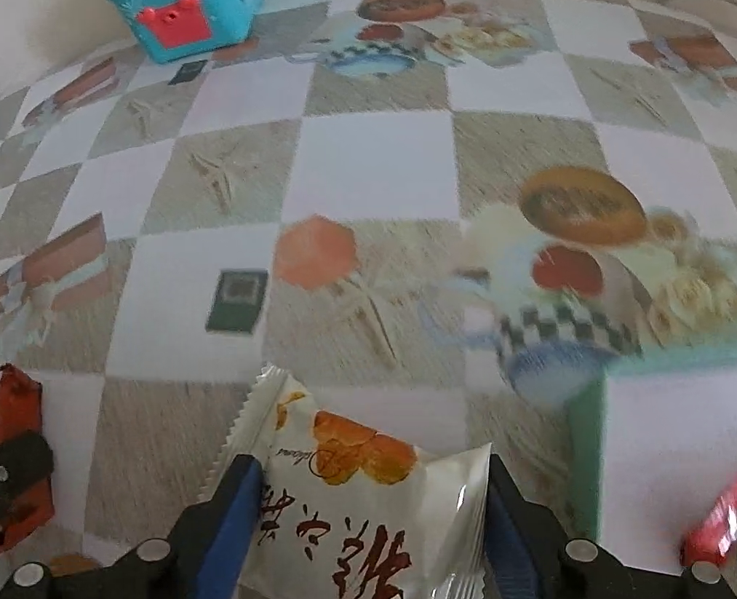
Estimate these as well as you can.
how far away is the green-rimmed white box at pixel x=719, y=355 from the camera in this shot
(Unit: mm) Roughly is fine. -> 99mm
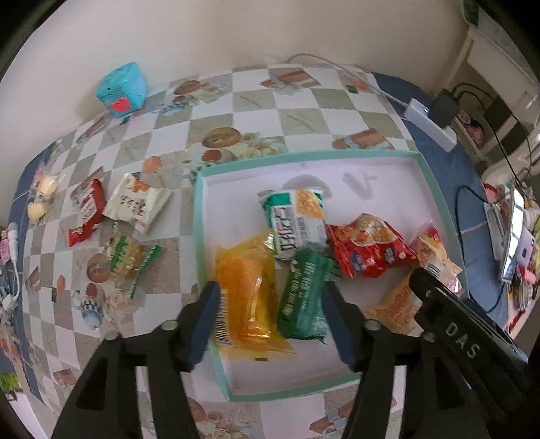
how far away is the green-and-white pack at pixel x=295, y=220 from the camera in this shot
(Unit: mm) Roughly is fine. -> 186mm
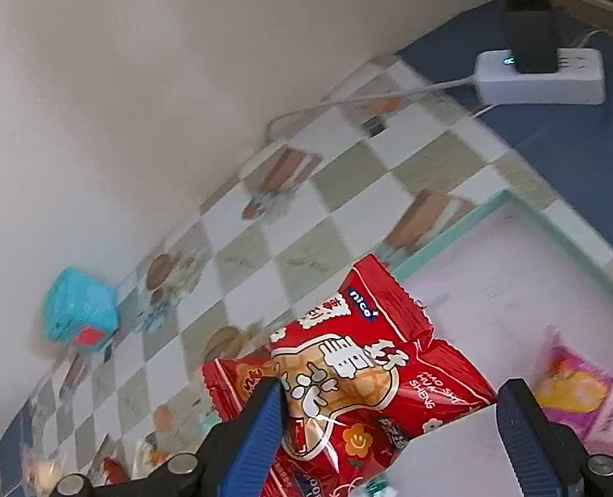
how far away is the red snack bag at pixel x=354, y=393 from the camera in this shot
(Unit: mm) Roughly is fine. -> 105mm
